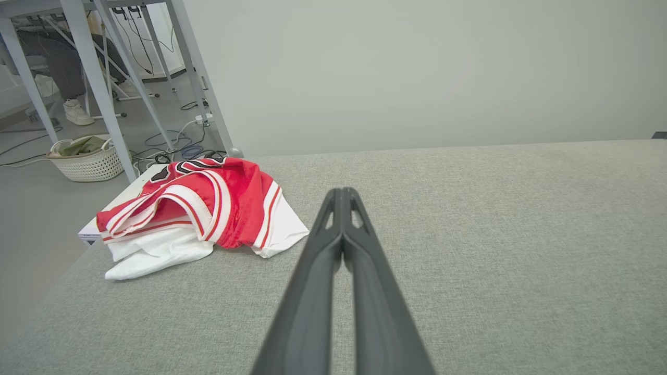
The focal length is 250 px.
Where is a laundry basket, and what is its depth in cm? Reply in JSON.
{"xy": [86, 157], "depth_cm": 104.5}
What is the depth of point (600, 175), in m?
0.347
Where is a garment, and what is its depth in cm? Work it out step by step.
Pixel: (203, 219)
Endpoints: (97, 228), (285, 200)
Size in pixels = sqrt((285 - 97)^2 + (228 - 200)^2) = 190 px
Actual size: about 22.2 cm
Depth = focal length * actual size / size in pixels = 250 * 22.2 / 190 = 29.2 cm
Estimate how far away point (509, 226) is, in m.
0.281
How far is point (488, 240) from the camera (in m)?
0.269
